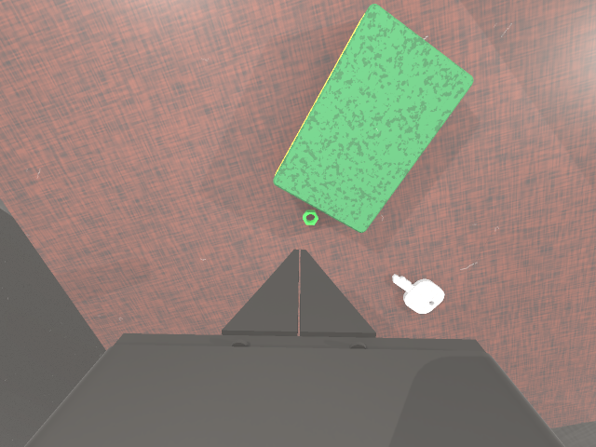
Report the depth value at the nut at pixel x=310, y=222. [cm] About 19.3 centimetres
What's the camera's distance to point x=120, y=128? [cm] About 17.4 centimetres
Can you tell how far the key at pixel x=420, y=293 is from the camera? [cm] About 21.5 centimetres
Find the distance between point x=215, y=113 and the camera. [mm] About 170 millimetres
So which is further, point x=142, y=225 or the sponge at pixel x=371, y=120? Point x=142, y=225
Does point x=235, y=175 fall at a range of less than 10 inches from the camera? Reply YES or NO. YES
